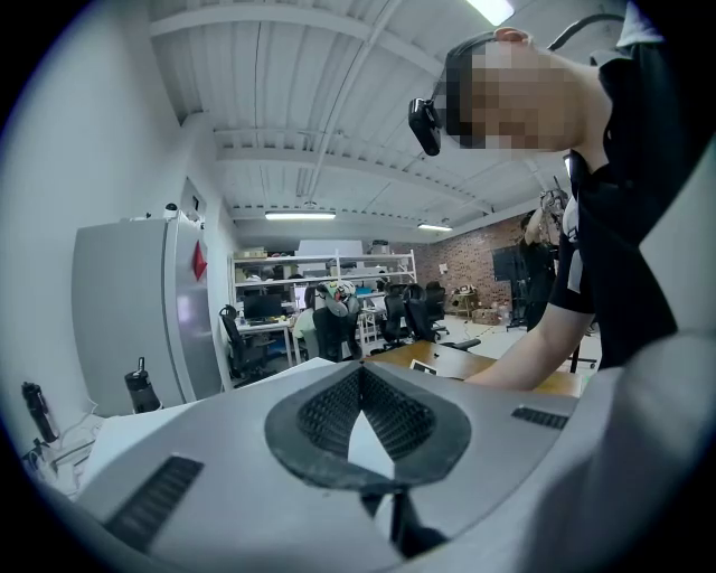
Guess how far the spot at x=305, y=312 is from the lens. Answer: 1.70 metres
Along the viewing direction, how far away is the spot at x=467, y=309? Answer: 4.09 metres
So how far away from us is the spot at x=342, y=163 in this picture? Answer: 1.91 metres
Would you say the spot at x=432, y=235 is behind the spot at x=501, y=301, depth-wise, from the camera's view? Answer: yes
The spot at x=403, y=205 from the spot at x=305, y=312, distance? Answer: 3.08 metres
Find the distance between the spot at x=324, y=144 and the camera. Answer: 1.43 metres
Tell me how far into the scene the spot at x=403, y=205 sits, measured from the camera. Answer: 3.47 metres
